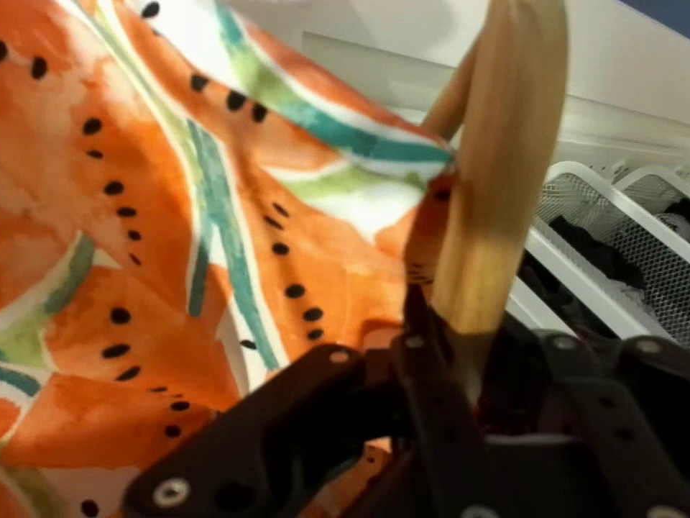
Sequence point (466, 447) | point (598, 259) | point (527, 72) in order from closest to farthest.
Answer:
point (466, 447), point (527, 72), point (598, 259)

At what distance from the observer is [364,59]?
355mm

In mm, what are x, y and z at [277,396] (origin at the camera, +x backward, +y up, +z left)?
(-106, -28, 14)

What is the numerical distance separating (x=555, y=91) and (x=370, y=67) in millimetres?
262

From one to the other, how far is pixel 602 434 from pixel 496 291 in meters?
0.050

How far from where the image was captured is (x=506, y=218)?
0.126 m

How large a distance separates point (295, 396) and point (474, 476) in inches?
1.65

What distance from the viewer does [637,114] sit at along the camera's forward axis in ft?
1.987

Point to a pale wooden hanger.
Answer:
(505, 159)

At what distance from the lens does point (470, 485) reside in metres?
0.074

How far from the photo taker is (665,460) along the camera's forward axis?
0.258 ft

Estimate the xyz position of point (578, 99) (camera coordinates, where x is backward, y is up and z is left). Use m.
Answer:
(-0.525, 0.159, -0.233)

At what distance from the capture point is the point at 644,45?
519 mm

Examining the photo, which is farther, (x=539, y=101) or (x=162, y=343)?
(x=162, y=343)

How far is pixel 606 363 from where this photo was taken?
11.6cm

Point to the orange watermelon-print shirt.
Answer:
(123, 216)

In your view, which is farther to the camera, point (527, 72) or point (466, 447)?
point (527, 72)

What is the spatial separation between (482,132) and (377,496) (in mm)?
83

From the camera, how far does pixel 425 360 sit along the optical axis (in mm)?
120
